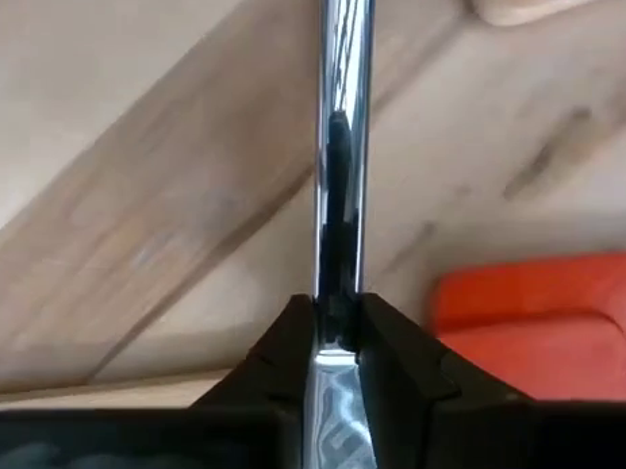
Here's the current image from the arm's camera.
slim silver utensil in view = yes
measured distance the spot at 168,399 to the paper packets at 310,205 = no paper packets in view
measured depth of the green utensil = not in the image
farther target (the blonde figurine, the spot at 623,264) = blonde figurine not visible
